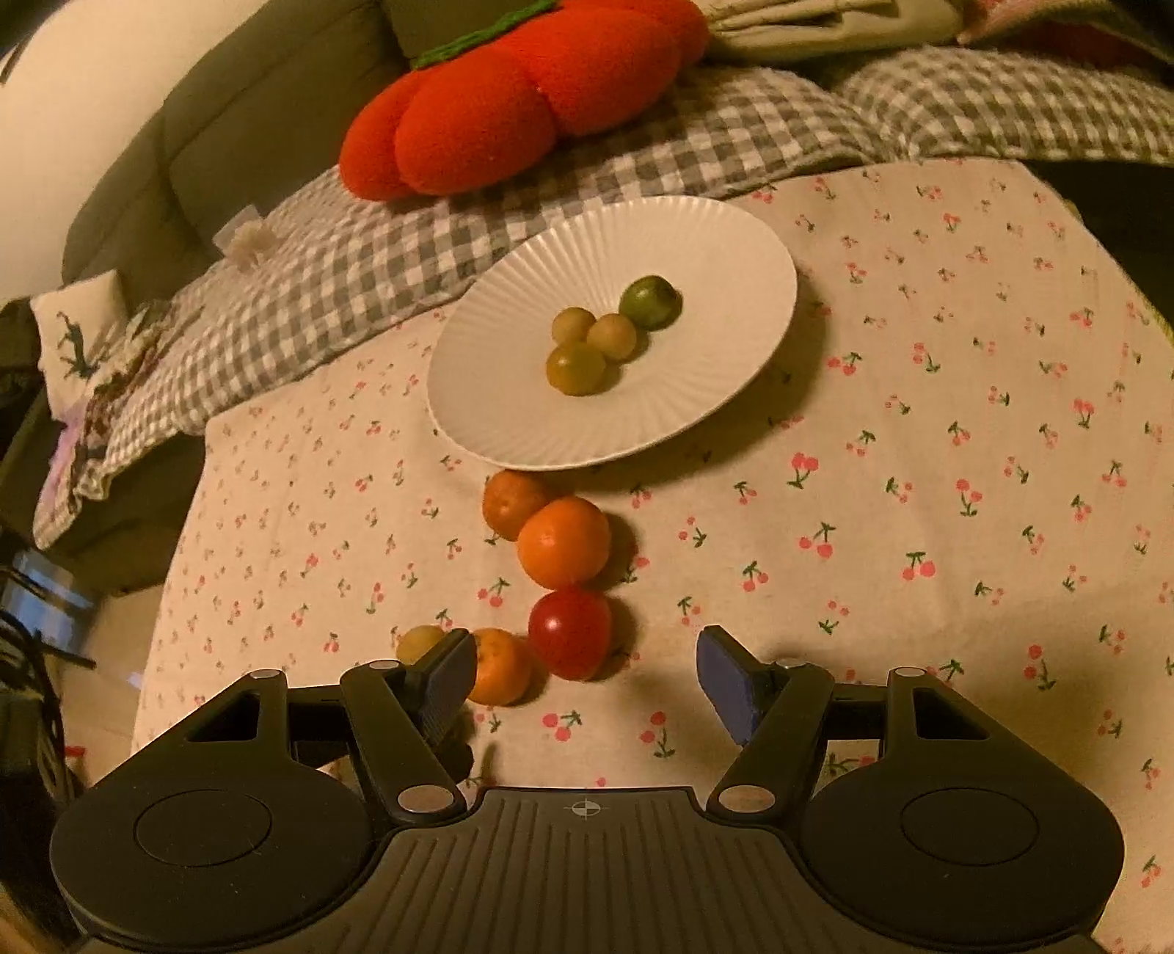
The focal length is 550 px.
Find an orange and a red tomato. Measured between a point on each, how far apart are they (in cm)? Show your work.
Orange: at (564, 544), depth ≈ 22.5 cm
Red tomato: at (569, 630), depth ≈ 20.9 cm
Offset in the image plane ≈ 3.2 cm
Depth offset = 22.5 - 20.9 = 1.6 cm
Straight-line distance = √(offset in the image plane² + depth offset²) = √(3.2² + 1.6²) = 3.6 cm
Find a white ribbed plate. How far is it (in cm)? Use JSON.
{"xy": [491, 398], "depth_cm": 29.8}
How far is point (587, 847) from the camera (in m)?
0.050
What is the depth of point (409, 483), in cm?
32.0
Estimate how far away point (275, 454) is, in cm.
42.2
